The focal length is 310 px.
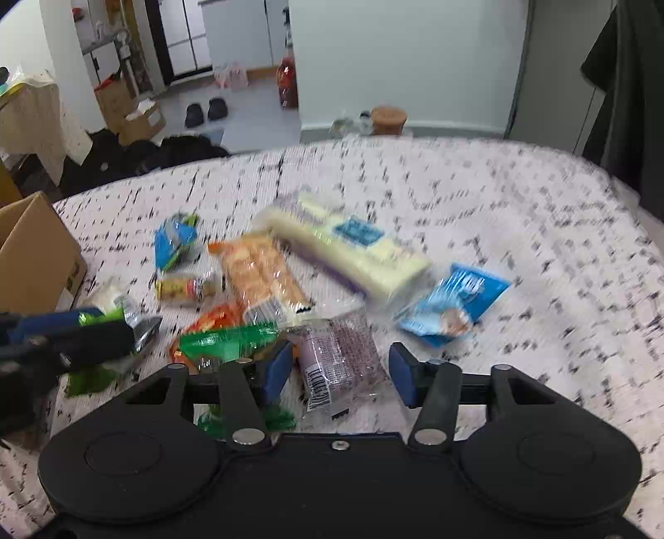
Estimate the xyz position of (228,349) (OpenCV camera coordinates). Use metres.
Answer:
(-0.055, 0.038, 0.143)

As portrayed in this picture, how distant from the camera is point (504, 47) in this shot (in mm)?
861

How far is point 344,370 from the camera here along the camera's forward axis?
0.142 m

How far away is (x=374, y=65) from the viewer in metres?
1.020

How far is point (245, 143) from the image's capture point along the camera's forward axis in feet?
4.289

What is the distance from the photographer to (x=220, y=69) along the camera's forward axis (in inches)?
70.32

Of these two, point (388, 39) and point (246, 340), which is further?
point (388, 39)

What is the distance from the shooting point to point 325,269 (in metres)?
0.201

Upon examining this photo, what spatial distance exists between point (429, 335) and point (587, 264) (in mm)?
158

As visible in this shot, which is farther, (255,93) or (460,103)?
(255,93)

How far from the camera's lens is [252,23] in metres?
1.625

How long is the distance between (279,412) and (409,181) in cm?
21.6

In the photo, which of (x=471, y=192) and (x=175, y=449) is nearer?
(x=175, y=449)

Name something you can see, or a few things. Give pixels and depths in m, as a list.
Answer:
- purple packet (338, 359): 0.143 m

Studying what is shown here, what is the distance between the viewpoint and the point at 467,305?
6.17 inches

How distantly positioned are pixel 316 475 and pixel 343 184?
0.248m

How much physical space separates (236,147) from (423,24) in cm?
97.0

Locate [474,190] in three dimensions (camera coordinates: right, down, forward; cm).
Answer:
(10.8, -6.6, 22.7)
